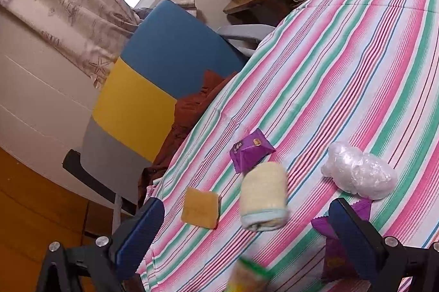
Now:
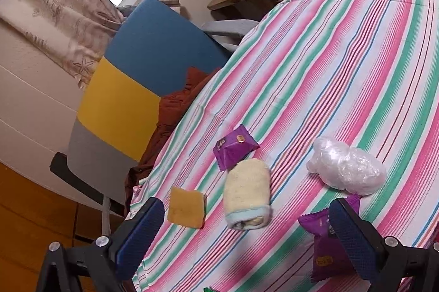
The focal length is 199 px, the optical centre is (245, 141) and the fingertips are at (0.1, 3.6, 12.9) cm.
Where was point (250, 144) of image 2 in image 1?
[266, 148]
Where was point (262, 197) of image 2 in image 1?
[278, 199]
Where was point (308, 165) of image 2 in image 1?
[322, 169]
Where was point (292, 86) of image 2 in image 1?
[308, 92]
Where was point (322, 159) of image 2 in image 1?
[336, 163]
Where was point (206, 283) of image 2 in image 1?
[216, 282]
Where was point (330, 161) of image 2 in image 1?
[344, 166]
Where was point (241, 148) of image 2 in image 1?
[258, 152]
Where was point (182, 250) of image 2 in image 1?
[195, 250]
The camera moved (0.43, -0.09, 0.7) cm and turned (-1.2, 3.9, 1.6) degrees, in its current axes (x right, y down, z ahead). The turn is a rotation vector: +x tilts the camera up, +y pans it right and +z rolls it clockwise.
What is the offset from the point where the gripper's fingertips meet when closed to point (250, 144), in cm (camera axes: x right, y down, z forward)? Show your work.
Match in image 1: (266, 148)
Lens distortion: small
Without the rotation = (266, 148) rotated by (1.2, -3.9, -1.6) degrees = (253, 143)
Shift in x = 253 − 250 = 3 px, too small to triangulate
Depth by eye ≈ 26.6 cm
Right of the camera = (x − centre x) × depth ÷ focal length = (250 − 245) × 26.6 ÷ 199 = 0.7 cm
Down from the camera = (y − centre y) × depth ÷ focal length = (144 − 141) × 26.6 ÷ 199 = 0.4 cm
From the fingertips = (right, down, depth) − fingertips = (0.7, 0.4, 26.6) − (0.1, 3.6, 12.9) = (0.6, -3.2, 13.7) cm
If I closed now, would that point be between the fingertips? no
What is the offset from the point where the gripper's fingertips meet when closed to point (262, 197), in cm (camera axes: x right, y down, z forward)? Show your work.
Match in image 1: (278, 199)
Lens distortion: small
Without the rotation = (278, 199) rotated by (1.2, -3.9, -1.6) degrees = (266, 193)
Shift in x = 266 − 262 = 4 px, too small to triangulate
Depth by eye ≈ 19.7 cm
Right of the camera ≈ 1.7 cm
Down from the camera ≈ 5.8 cm
From the fingertips = (right, down, depth) − fingertips = (1.7, 5.8, 19.7) − (0.1, 3.6, 12.9) = (1.6, 2.2, 6.8) cm
If I closed now, would that point be between the fingertips? no
